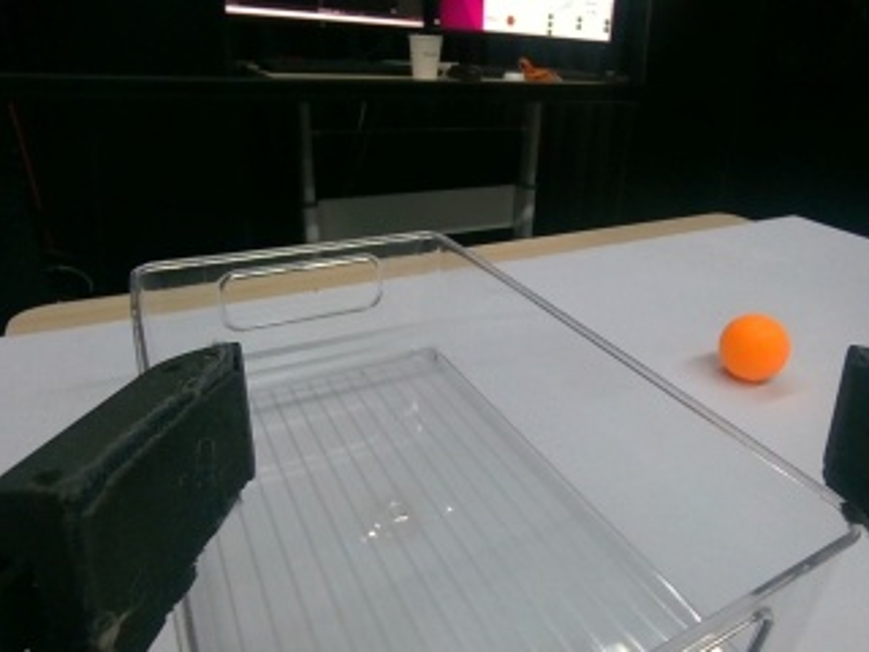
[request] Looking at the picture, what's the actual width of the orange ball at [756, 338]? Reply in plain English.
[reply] The true width of the orange ball at [756, 338] is 3.9 centimetres.
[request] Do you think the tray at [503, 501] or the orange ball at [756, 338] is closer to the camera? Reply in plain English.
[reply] Of the two, the tray at [503, 501] and the orange ball at [756, 338], the one nearest the camera is the tray.
